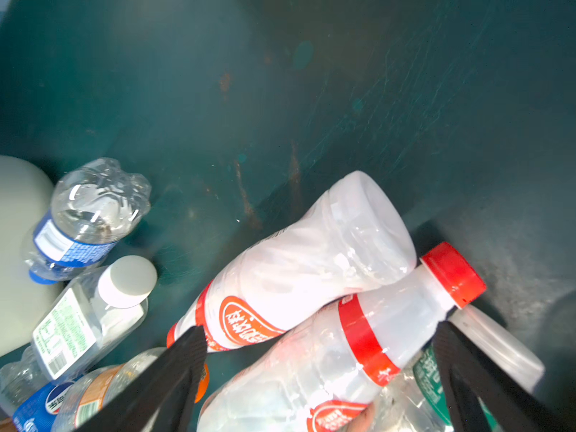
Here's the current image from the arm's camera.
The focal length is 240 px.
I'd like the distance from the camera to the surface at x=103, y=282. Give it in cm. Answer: 22.5
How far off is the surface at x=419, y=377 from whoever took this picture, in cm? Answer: 13.4
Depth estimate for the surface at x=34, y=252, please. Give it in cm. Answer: 23.5
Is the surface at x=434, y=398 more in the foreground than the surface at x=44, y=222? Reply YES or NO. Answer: YES
